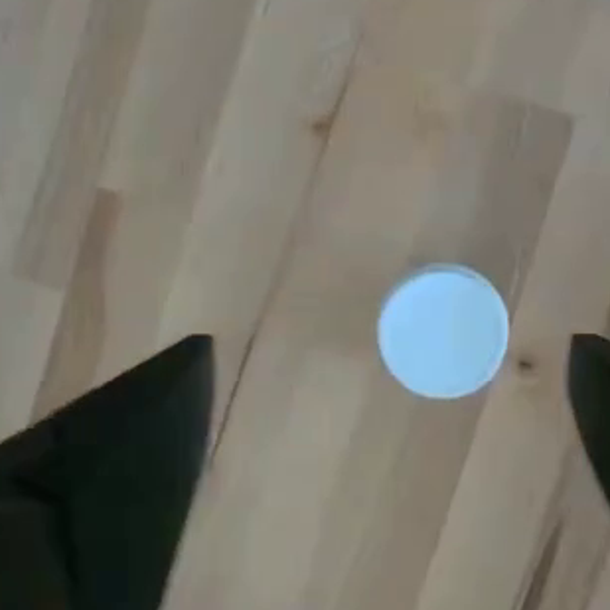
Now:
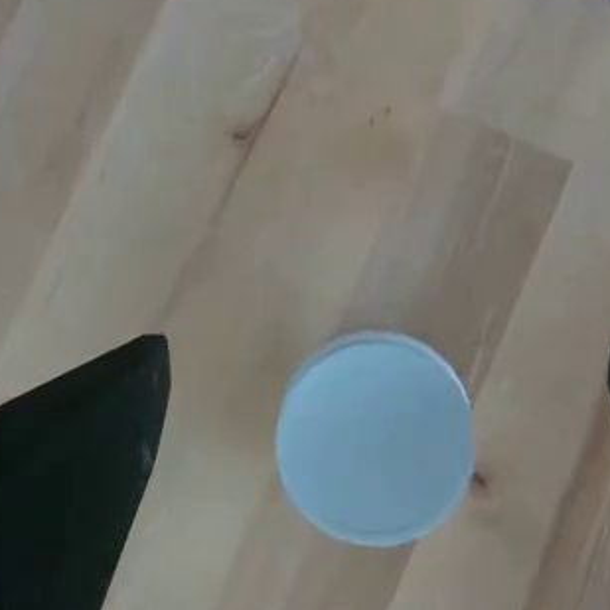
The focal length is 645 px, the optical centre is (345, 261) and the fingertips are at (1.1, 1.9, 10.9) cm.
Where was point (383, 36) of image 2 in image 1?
[419, 34]
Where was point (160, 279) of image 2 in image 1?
[272, 244]
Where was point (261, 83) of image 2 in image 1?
[329, 84]
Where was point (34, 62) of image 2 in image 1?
[156, 89]
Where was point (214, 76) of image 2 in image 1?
[292, 83]
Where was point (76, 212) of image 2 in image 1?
[204, 200]
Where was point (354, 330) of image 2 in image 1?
[422, 264]
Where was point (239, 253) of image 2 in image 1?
[330, 217]
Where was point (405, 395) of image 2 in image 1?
[463, 307]
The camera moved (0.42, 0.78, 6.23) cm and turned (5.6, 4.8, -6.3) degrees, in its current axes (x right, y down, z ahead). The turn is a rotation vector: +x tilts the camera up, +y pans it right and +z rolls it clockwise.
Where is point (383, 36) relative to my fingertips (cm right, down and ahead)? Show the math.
Same point in image 1: (419, 34)
Lens distortion: small
Corrected for the turn = (419, 34) rotated by (-5.6, -4.8, 6.3) degrees = (384, 110)
Shift in y = 110 − 36 = 74 px
Pixels from centre = 110 − 261 = -151 px
Depth = (focal length × move down − pixels from centre × move ahead) ÷ shift = (645 × 0.78 − (-151) × 6.23) ÷ 74 = (503.1 − (-940.73)) ÷ 74 = 1443.83 ÷ 74 = 19.5 cm
Right of the camera = (x − centre x) × depth ÷ focal length = (383 − 345) × 19.5 ÷ 645 = 1.1 cm
Down from the camera = (y − centre y) × depth ÷ focal length = (36 − 261) × 19.5 ÷ 645 = -6.8 cm
Offset = (right, down, depth) − fingertips = (1.1, -6.8, 19.5) − (1.1, 1.9, 10.9) = (0.0, -8.7, 8.6) cm
If I closed now, would that point be between the fingertips? no
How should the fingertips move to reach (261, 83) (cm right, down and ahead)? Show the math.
Same point in image 1: (329, 84)
Lens distortion: small
Corrected for the turn = (329, 84) rotated by (-5.6, -4.8, 6.3) degrees = (292, 146)
Shift in y = 146 − 83 = 63 px
Pixels from centre = 146 − 261 = -115 px
Depth = (focal length × move down − pixels from centre × move ahead) ÷ shift = (645 × 0.78 − (-115) × 6.23) ÷ 63 = (503.1 − (-716.45)) ÷ 63 = 1219.55 ÷ 63 = 19.4 cm
Right of the camera = (x − centre x) × depth ÷ focal length = (261 − 345) × 19.4 ÷ 645 = -2.5 cm
Down from the camera = (y − centre y) × depth ÷ focal length = (83 − 261) × 19.4 ÷ 645 = -5.4 cm
Offset = (right, down, depth) − fingertips = (-2.5, -5.4, 19.4) − (1.1, 1.9, 10.9) = (-3.6, -7.3, 8.5) cm
If I closed now, would that point be between the fingertips? no
